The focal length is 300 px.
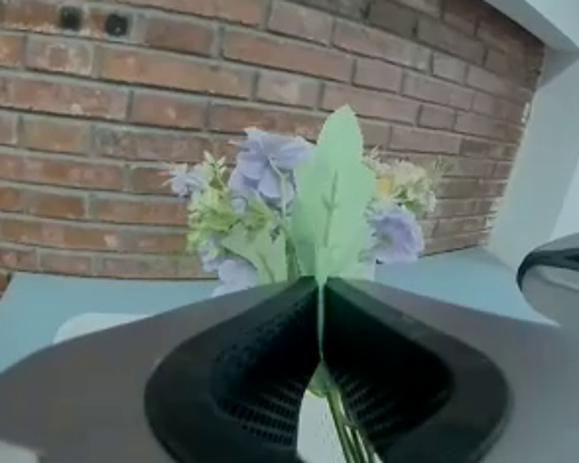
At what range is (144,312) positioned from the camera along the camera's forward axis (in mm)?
498

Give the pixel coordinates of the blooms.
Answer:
[272, 188]

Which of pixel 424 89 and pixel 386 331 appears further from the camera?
pixel 424 89

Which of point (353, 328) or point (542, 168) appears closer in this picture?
point (353, 328)

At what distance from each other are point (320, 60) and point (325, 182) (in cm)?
41.0

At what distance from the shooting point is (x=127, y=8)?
0.314m

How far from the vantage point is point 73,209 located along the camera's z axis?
1.477 feet

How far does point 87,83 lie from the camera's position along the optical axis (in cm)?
35.6

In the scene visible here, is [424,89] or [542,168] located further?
[542,168]

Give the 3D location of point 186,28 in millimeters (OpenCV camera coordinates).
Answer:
(-160, -284, 354)

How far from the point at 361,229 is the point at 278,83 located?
0.396m

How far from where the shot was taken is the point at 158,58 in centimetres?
36.6

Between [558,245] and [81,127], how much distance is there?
55.5 cm

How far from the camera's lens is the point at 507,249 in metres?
0.840

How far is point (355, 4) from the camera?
39.7cm

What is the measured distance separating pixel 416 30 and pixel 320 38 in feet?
0.707

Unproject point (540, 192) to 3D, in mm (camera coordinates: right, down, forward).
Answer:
(736, -69, 711)

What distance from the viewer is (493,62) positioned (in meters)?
0.549
